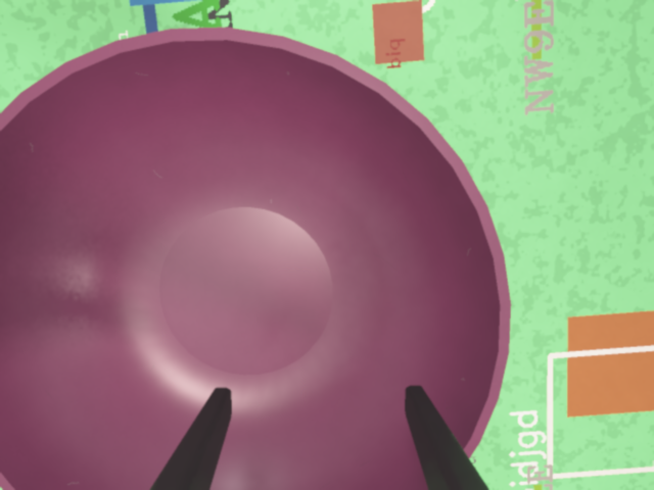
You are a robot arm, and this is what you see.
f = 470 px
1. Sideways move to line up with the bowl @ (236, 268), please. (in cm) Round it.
3 to the left
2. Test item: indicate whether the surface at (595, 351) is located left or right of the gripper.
right
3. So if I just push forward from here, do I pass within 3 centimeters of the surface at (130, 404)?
no
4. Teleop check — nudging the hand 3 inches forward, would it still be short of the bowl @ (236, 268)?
no
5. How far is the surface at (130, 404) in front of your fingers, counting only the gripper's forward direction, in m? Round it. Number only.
0.02
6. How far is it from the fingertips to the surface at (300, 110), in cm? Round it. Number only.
9
